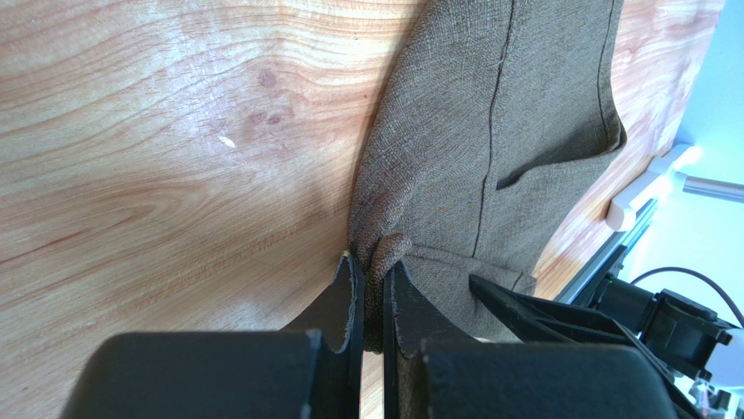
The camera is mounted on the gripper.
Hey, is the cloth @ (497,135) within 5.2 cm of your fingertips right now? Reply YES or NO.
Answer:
NO
